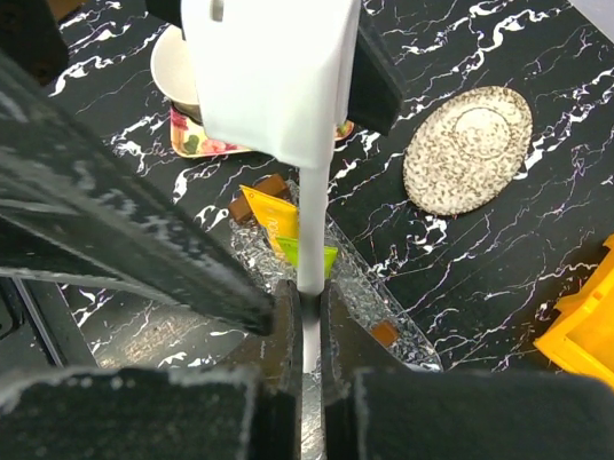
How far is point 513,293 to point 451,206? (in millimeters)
I get 112 mm.
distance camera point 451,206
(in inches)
Estimated at 19 in.
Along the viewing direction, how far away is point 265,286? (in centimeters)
Depth: 48 cm.
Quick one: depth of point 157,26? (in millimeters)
It's about 592 mm away.
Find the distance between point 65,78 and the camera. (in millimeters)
Somewhere near 582 mm.
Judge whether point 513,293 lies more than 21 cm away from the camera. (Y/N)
Y
